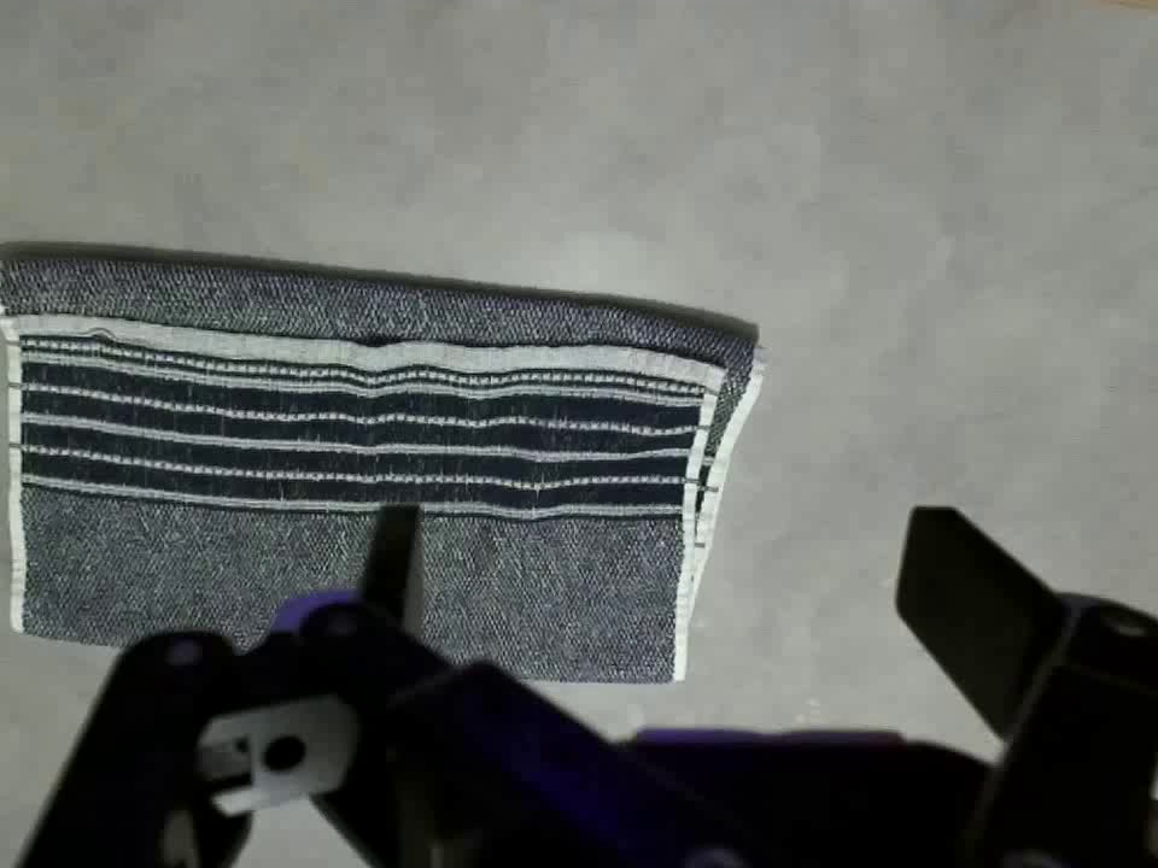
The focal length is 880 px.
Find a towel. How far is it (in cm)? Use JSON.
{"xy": [252, 399], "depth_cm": 50.8}
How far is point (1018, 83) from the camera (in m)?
0.454
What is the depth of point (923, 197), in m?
0.477
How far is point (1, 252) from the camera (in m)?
0.481
